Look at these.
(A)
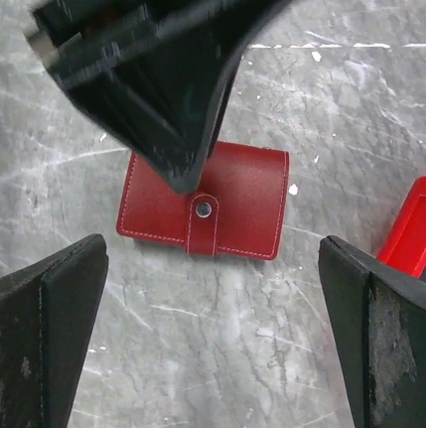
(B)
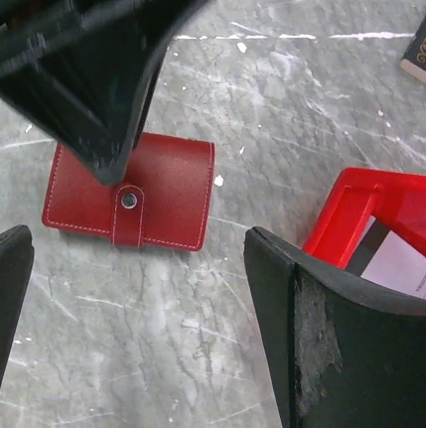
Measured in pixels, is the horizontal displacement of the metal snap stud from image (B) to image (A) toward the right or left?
Right

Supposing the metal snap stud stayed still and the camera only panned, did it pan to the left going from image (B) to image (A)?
Yes

